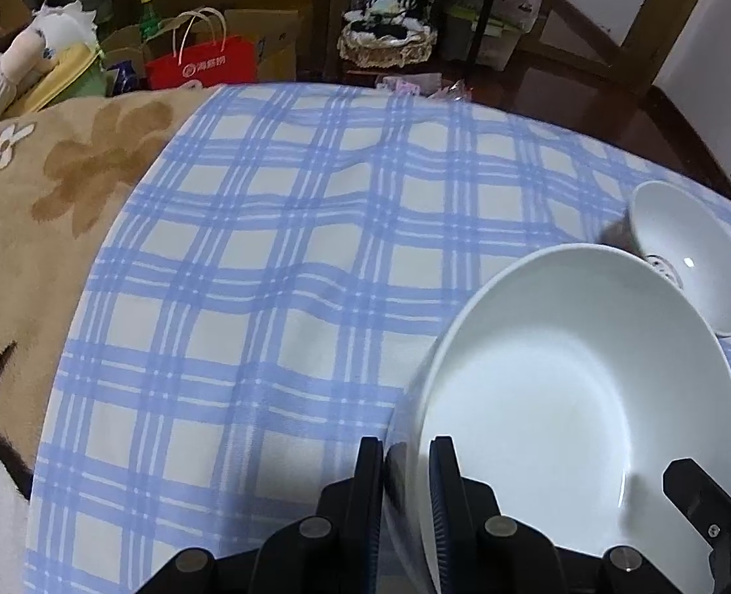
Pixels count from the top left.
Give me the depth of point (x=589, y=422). Roughly 15.8 cm
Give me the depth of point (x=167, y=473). Roughly 15.3 cm
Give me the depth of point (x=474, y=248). Roughly 22.8 cm
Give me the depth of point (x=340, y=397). Roughly 17.9 cm
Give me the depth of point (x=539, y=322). Roughly 15.9 cm
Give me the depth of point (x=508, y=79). Roughly 131.6 cm
